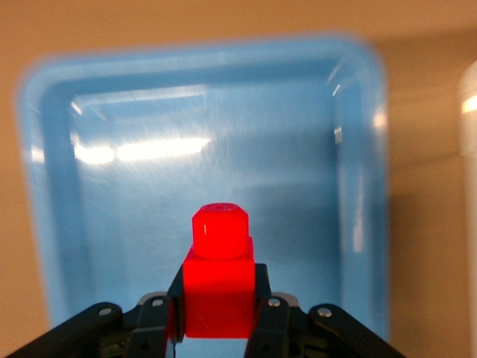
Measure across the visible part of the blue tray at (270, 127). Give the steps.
Real size: about 26.7 cm
Edges: (30, 189), (385, 186)
Size in pixels = sqrt((385 - 30)^2 + (189 - 186)^2) = 355 px
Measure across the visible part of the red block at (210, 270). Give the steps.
Real size: about 2.9 cm
Edges: (183, 270), (254, 270)
Size in pixels = 254 - 183 = 71 px
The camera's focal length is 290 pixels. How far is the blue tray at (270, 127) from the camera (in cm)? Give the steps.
Depth = focal length * real size / size in pixels = 290 * 26.7 / 355 = 21.8 cm
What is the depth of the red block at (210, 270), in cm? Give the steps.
Depth = focal length * real size / size in pixels = 290 * 2.9 / 71 = 11.8 cm
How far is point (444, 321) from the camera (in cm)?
24.8
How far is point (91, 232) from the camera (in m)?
0.242
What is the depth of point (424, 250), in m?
0.240
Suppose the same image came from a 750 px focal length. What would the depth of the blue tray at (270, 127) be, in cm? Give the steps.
Depth = focal length * real size / size in pixels = 750 * 26.7 / 355 = 56.4 cm
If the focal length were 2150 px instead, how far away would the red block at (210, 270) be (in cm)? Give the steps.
Depth = focal length * real size / size in pixels = 2150 * 2.9 / 71 = 87.8 cm
